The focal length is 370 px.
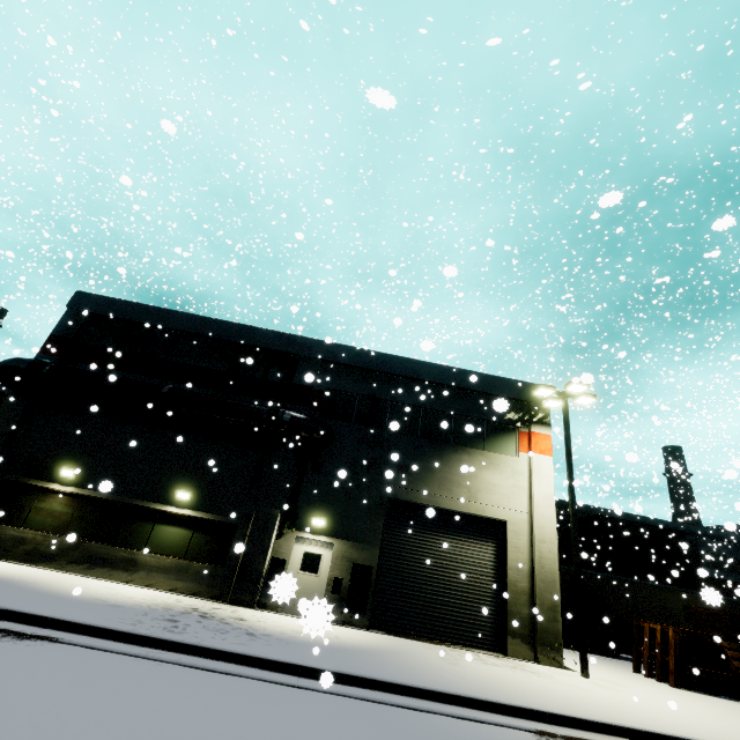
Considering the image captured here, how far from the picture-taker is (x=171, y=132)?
3.74m

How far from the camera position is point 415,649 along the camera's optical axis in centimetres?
1087

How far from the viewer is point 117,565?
13094 millimetres

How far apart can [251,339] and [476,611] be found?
14.6 metres

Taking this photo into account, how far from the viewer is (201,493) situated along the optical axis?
14430 mm

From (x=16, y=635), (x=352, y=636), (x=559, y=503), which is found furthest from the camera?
(x=559, y=503)

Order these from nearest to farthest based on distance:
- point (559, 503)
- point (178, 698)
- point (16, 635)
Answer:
point (178, 698) → point (16, 635) → point (559, 503)

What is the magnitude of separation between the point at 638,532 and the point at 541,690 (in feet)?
76.8

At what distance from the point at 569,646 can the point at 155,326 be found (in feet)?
91.5

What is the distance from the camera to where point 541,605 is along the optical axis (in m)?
13.7

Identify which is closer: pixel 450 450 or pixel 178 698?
pixel 178 698

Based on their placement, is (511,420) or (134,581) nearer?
(134,581)

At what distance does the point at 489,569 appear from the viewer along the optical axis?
14.6m

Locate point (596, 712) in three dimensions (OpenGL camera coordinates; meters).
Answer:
(4.87, -7.39, -7.98)

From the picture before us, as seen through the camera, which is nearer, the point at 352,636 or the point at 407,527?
the point at 352,636

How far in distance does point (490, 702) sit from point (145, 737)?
20.7 ft

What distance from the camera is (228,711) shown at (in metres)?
5.41

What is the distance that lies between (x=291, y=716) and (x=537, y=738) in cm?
455

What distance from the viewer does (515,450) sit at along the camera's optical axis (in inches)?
656

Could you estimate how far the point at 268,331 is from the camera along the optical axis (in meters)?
17.6

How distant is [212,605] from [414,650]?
6.27 meters

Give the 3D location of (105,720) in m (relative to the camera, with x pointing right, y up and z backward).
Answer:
(-3.25, -4.32, -4.55)

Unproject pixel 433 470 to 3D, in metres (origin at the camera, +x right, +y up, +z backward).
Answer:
(2.69, -4.26, -15.77)
